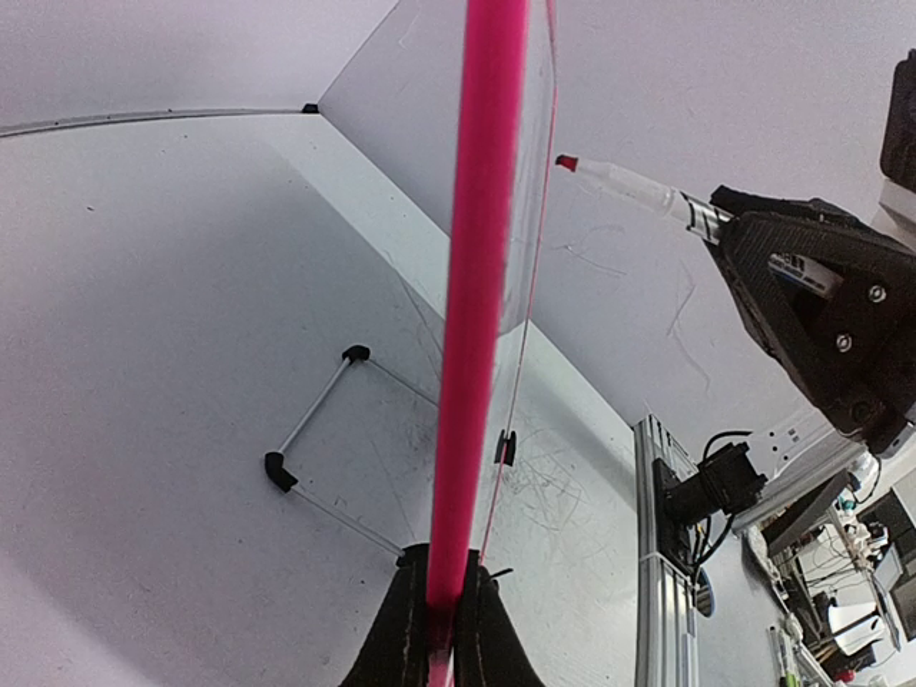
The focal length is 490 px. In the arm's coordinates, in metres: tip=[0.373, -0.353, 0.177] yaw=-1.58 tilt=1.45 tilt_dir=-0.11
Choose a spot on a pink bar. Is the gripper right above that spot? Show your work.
Pink bar: pixel (497, 22)
Going straight down, the gripper lands at: (215, 680)
Gap right in the image ≈ -0.058 m, ignoring height (the point only appears right of the landing spot because of the viewpoint)
Gap up in the image ≈ -0.002 m
Image right, in the arm's axes = (cos(yaw), sin(yaw)) = (cos(-1.58), sin(-1.58)) = (-0.009, -1.000)
Image up, in the arm's axes = (-sin(yaw), cos(yaw)) = (1.000, -0.009)
Move = gap right × image right + gap up × image up = -0.058 × (-0.009, -1.000) + (-0.002) × (1.000, -0.009) = (-0.001, 0.058) m
Goal = tip + move = (0.373, -0.353) + (-0.001, 0.058) = (0.372, -0.295) m
Length of the move = √((-0.001)² + 0.058²) = 0.058 m
Lined up (within 0.02 m)? 0.058 ≥ 0.02, so no
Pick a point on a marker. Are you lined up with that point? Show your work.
Marker: pixel (704, 221)
Going straight down, the gripper lands at: (215, 680)
Gap right in the image ≈ 0.024 m
Gap up in the image ≈ 0.073 m
Image right, in the arm's axes = (cos(yaw), sin(yaw)) = (cos(-1.58), sin(-1.58)) = (-0.009, -1.000)
Image up, in the arm's axes = (-sin(yaw), cos(yaw)) = (1.000, -0.009)
Move = gap right × image right + gap up × image up = 0.024 × (-0.009, -1.000) + 0.073 × (1.000, -0.009) = (0.073, -0.025) m
Goal = tip + move = (0.373, -0.353) + (0.073, -0.025) = (0.446, -0.378) m
Length of the move = √(0.073² + (-0.025)²) = 0.077 m
Lined up (within 0.02 m)? 0.077 ≥ 0.02, so no
